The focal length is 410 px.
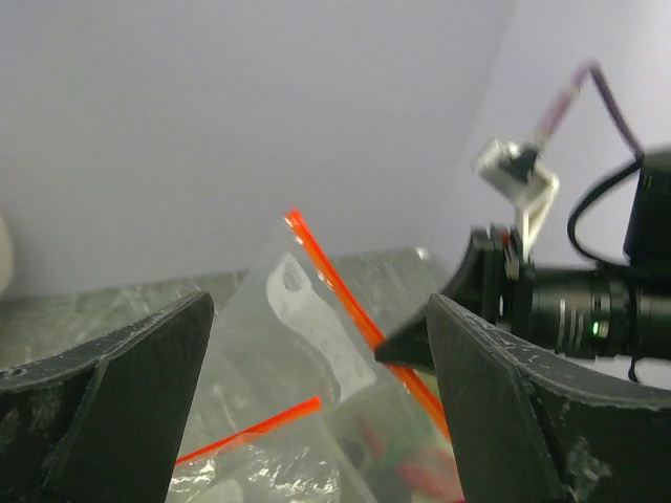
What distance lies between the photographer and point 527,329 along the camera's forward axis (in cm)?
24.2

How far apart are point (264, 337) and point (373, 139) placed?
445 millimetres

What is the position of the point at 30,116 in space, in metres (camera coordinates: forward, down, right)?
(0.539, -0.183, -0.404)

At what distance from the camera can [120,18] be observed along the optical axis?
52.8cm

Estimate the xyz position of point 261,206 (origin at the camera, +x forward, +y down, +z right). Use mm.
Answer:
(793, -91, -141)

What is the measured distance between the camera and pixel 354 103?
76.5cm

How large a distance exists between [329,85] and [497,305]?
1.910ft

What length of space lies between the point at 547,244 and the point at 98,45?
0.831 meters

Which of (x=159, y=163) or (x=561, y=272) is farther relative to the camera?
(x=159, y=163)

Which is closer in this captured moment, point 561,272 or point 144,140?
point 561,272

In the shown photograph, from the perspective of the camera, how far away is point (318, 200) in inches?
33.43

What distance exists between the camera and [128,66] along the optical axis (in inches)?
22.09

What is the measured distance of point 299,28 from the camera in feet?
2.109

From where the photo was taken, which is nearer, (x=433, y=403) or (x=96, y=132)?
(x=433, y=403)

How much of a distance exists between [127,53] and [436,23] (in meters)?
0.537

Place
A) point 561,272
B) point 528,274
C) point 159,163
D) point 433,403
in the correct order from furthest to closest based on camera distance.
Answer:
point 159,163, point 433,403, point 561,272, point 528,274

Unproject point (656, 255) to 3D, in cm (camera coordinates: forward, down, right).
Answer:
(21.8, 0.0, 17.3)

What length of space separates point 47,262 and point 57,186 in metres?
0.134

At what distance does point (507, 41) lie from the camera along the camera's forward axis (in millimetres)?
843

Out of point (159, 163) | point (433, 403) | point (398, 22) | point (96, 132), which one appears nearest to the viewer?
point (433, 403)

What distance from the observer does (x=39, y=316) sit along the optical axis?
2.058 ft

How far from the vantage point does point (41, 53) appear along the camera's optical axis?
1.672ft

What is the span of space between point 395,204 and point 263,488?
674 mm
